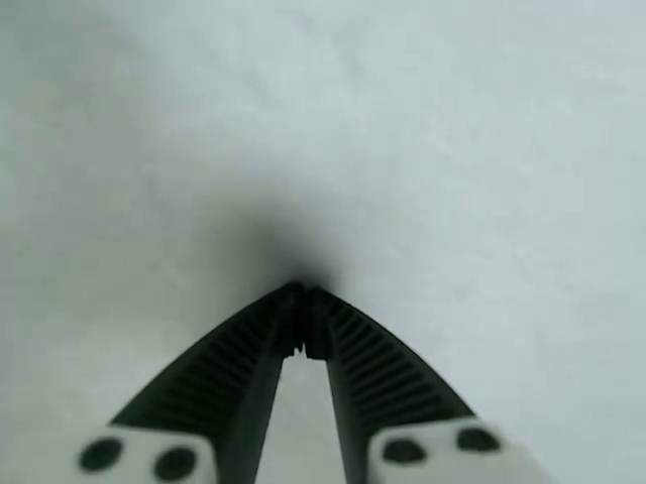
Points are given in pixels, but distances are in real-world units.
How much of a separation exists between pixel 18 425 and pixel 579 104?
0.746 ft

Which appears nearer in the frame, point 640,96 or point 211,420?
point 211,420

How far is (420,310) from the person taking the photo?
14.9 cm

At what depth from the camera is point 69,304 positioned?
15.2cm

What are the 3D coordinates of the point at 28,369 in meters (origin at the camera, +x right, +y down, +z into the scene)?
(-0.106, 0.049, 0.169)

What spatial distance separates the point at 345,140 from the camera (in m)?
0.12

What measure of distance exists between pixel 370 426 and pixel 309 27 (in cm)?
8.7

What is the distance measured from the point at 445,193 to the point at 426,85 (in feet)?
0.10

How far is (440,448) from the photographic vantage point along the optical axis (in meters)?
0.07

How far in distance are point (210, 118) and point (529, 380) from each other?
13.8 cm

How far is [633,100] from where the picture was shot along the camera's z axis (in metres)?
0.11

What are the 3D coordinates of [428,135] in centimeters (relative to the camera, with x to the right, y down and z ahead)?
(2.9, -2.6, 12.0)

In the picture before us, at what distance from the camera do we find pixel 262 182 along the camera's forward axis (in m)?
0.13

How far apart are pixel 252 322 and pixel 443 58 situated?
0.257 feet

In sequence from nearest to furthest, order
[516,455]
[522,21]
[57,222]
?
[516,455] < [522,21] < [57,222]

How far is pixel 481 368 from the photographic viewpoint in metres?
0.16

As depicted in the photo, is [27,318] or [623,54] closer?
[623,54]

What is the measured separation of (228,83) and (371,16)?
3.8cm

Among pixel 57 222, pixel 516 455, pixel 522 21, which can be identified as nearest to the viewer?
pixel 516 455

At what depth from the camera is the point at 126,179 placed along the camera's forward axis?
5.06 inches

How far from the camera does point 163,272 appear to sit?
0.14 metres

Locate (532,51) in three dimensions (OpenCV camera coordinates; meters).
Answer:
(0.051, -0.043, 0.108)

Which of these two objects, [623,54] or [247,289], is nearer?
[623,54]
